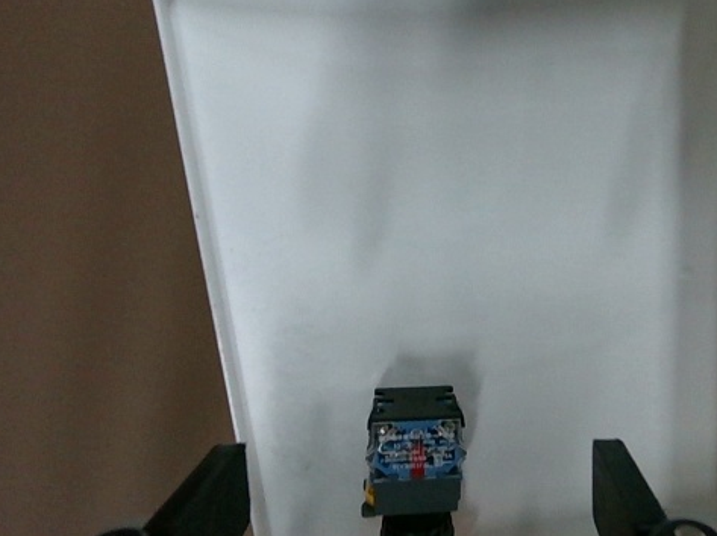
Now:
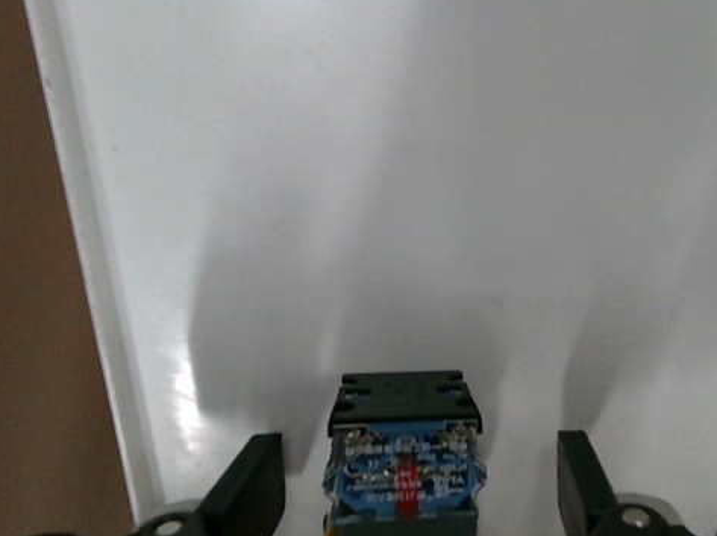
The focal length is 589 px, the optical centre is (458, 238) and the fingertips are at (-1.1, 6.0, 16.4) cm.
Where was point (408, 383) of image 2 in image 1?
[417, 395]
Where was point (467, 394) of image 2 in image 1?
[455, 402]
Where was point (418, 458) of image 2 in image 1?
[424, 442]
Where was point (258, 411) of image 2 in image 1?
[322, 409]
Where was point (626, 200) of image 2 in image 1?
[561, 274]
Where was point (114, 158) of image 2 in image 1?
[231, 256]
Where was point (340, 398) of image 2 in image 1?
[374, 406]
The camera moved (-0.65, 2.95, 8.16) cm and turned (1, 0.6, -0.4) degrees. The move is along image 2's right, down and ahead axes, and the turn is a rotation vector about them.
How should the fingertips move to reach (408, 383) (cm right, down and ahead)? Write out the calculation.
Match in image 1: (417, 395)
Lens distortion: small
Without the rotation = (417, 395) rotated by (-1, -0.6, 0.4) degrees = (409, 406)
Disparity in y = 406 − 383 = 23 px
Pixels from centre = 406 − 238 = 168 px
Depth = (focal length × move down − pixels from centre × move ahead) / disparity = (589 × 2.95 − 168 × 8.16) / 23 = (1737.55 − 1370.88) / 23 = 366.67 / 23 = 15.9 cm
Right of the camera = (x − centre x) × depth / focal length = (408 − 458) × 15.9 / 589 = -1.3 cm
Down from the camera = (y − centre y) × depth / focal length = (383 − 238) × 15.9 / 589 = 3.9 cm
From the fingertips = (right, down, depth) − fingertips = (-1.3, 3.9, 15.9) − (-1.1, 6.0, 16.4) = (-0.2, -2.1, -0.5) cm
Between the fingers? no
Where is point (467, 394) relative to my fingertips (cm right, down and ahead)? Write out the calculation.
Match in image 1: (455, 402)
Lens distortion: small
Without the rotation = (455, 402) rotated by (-1, -0.6, 0.4) degrees = (448, 413)
Disparity in x = 448 − 467 = -19 px
Pixels from centre = 448 − 458 = -10 px
Depth = (focal length × move right − pixels from centre × move ahead) / disparity = (589 × (-0.65) − (-10) × 8.16) / (-19) = (-382.85 − (-81.6)) / (-19) = -301.25 / (-19) = 15.9 cm
Right of the camera = (x − centre x) × depth / focal length = (467 − 458) × 15.9 / 589 = 0.2 cm
Down from the camera = (y − centre y) × depth / focal length = (394 − 238) × 15.9 / 589 = 4.2 cm
From the fingertips = (right, down, depth) − fingertips = (0.2, 4.2, 15.9) − (-1.1, 6.0, 16.4) = (1.3, -1.8, -0.5) cm
Between the fingers? no
